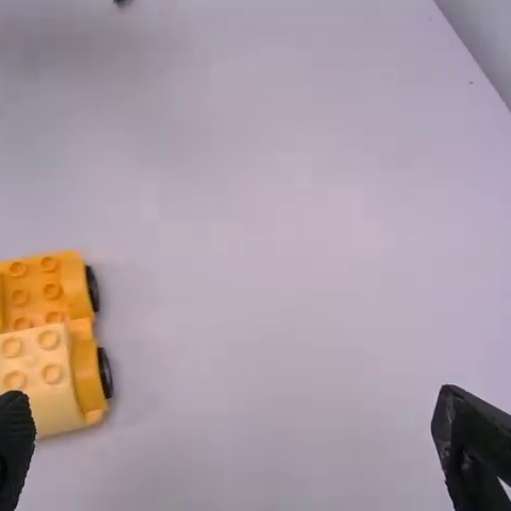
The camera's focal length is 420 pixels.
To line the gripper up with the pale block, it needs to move 8.6 centimeters to the left.
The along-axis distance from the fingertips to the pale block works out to 7.6 centimeters.
